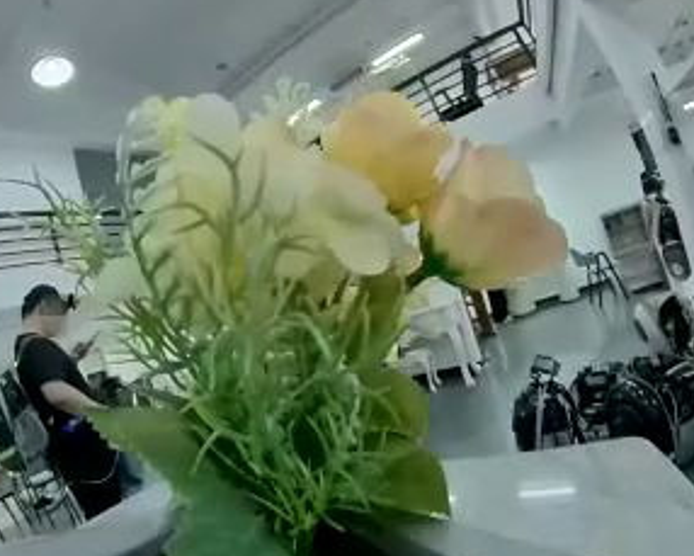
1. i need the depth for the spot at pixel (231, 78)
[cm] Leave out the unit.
633.3
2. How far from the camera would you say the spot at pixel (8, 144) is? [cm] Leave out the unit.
378.3
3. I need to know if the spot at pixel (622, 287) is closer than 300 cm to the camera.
No
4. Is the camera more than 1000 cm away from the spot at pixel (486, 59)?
No
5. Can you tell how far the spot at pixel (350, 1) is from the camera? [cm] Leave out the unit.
547.9
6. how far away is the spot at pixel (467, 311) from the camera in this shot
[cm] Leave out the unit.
353.8
